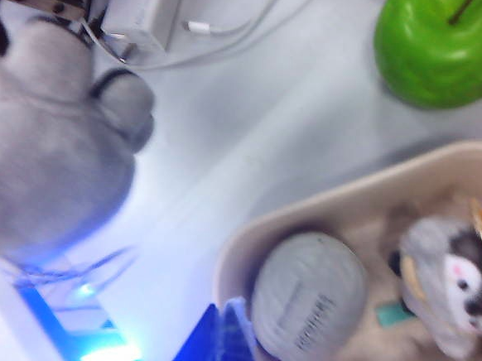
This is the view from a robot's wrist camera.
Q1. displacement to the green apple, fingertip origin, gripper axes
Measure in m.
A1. right 0.101, up 0.033, forward 0.134

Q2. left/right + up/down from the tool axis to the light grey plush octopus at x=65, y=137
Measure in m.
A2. left 0.042, up 0.035

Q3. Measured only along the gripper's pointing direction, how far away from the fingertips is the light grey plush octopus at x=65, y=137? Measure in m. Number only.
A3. 0.026

